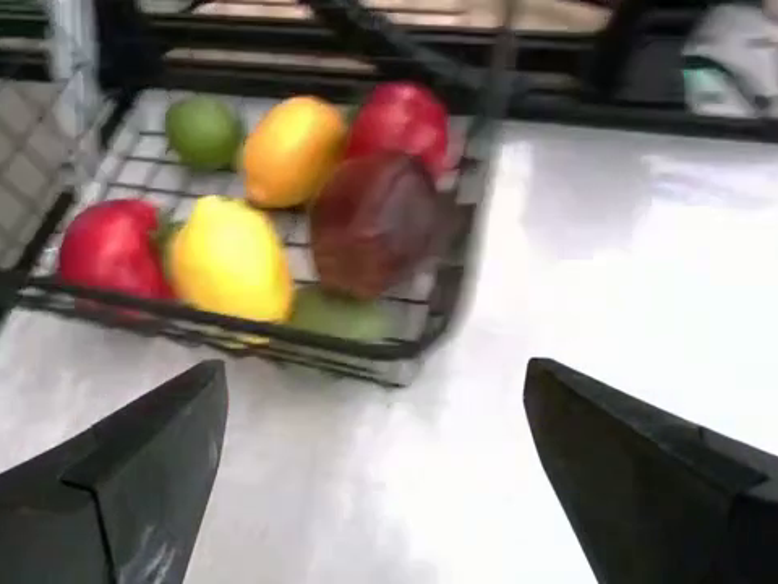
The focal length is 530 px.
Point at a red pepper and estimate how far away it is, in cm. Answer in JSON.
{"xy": [111, 261], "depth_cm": 24.1}
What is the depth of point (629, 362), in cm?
25.3
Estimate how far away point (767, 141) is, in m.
0.301
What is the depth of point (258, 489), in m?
0.249
